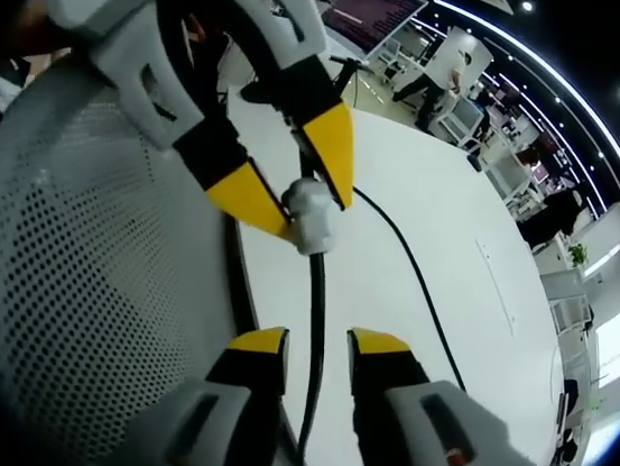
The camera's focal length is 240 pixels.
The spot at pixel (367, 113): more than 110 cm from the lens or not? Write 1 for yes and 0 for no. 0
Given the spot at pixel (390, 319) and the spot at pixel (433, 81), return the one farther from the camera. The more distant is the spot at pixel (433, 81).
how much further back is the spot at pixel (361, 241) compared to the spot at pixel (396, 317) The spot at pixel (361, 241) is farther by 4.8 cm.
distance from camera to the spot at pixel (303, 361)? It's 23.1 cm away.
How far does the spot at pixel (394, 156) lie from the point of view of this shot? Around 55.1 cm.
